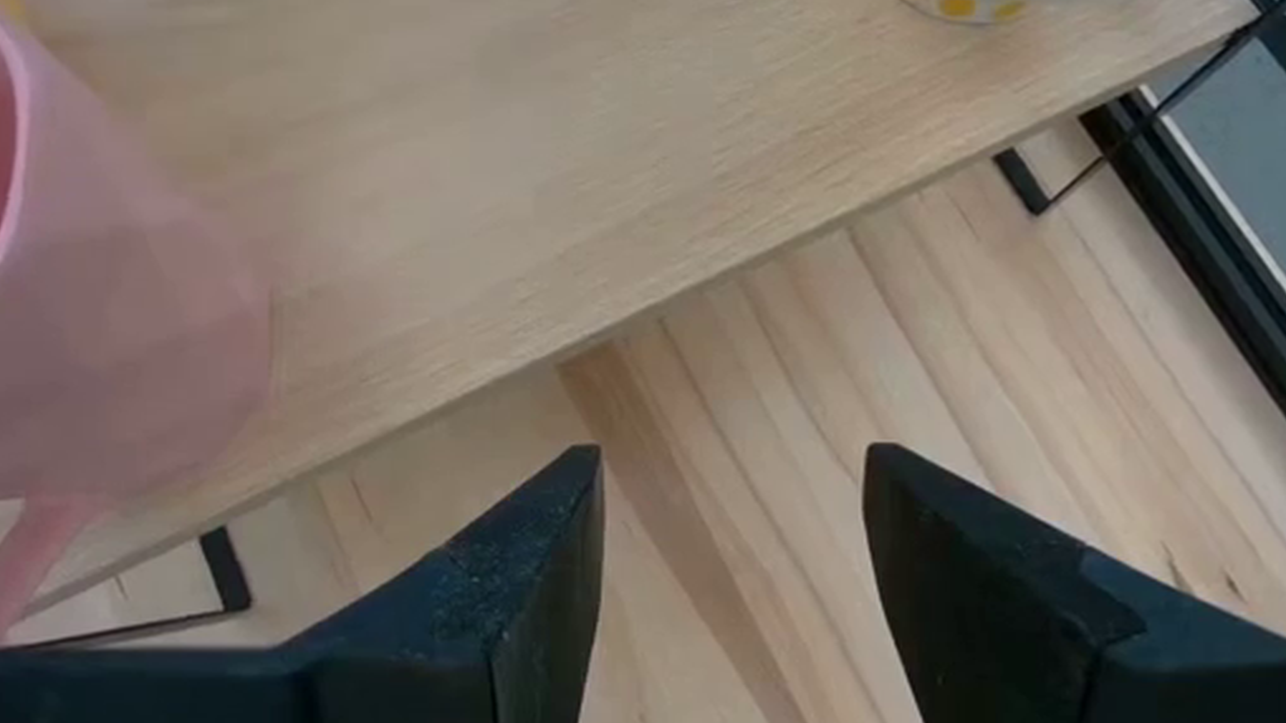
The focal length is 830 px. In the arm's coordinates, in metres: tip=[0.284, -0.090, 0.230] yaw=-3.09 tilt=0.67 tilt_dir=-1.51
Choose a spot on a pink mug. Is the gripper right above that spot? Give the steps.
Pink mug: pixel (16, 254)
Where the gripper would land: (700, 555)
Gap right in the image ~ -0.102 m
Gap up in the image ~ 0.028 m
Image right, in the arm's axes = (cos(yaw), sin(yaw)) = (cos(-3.09), sin(-3.09)) = (-0.999, -0.052)
Image up, in the arm's axes = (-sin(yaw), cos(yaw)) = (0.052, -0.999)
Move = gap right * image right + gap up * image up = -0.102 * (-0.999, -0.052) + 0.028 * (0.052, -0.999) = (0.103, -0.023) m
Goal = tip + move = (0.284, -0.090) + (0.103, -0.023) = (0.387, -0.113) m
Distance to move = sqrt(0.103**2 + (-0.023)**2) = 0.106 m
Lined up (within 0.02 m)? 0.106 >= 0.02, so no
